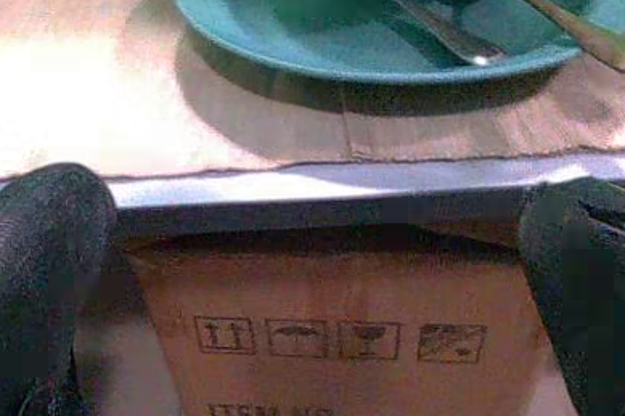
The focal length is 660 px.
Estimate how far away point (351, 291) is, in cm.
46.8
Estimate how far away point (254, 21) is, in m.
0.331
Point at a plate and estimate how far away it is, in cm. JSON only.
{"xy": [326, 26], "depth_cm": 32.4}
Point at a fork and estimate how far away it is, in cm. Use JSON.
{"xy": [458, 42], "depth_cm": 27.8}
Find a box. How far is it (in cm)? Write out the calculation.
Position in the image: (355, 367)
Endpoints: (178, 390), (536, 374)
Apparent span = sqrt((536 - 178)^2 + (390 - 374)^2) = 358 px
True span ≈ 30.4 cm
Depth = focal length * true span / apparent span = 660 * 30.4 / 358 = 56.0 cm
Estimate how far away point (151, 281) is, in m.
0.488
